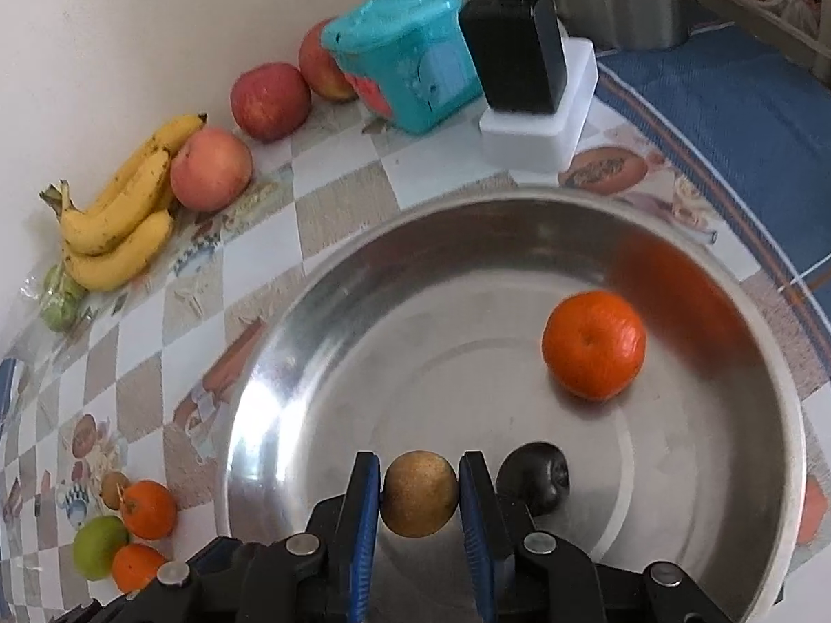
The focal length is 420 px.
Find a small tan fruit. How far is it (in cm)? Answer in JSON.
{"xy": [421, 484], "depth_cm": 11.7}
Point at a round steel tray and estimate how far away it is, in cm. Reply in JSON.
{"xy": [409, 341], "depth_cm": 19.8}
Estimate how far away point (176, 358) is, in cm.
26.3
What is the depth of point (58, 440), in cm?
30.6
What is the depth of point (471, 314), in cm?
19.2
